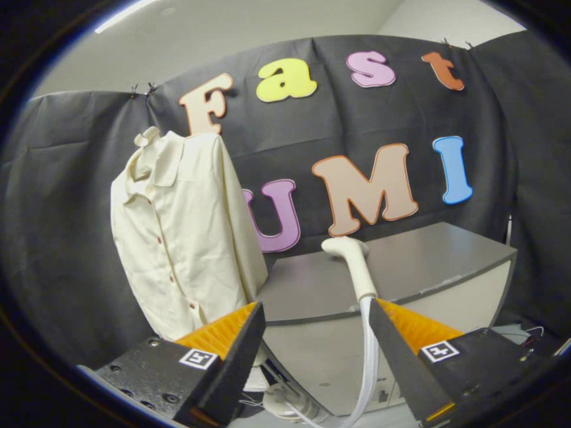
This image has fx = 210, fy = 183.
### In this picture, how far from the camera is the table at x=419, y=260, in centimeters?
It's roughly 39.0 cm from the lens.

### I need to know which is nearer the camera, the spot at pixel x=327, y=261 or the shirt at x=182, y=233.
The shirt at x=182, y=233 is in front.

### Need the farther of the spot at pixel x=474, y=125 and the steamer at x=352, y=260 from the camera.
The spot at pixel x=474, y=125 is farther.

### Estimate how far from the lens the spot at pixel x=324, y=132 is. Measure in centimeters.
65.1 cm from the camera.

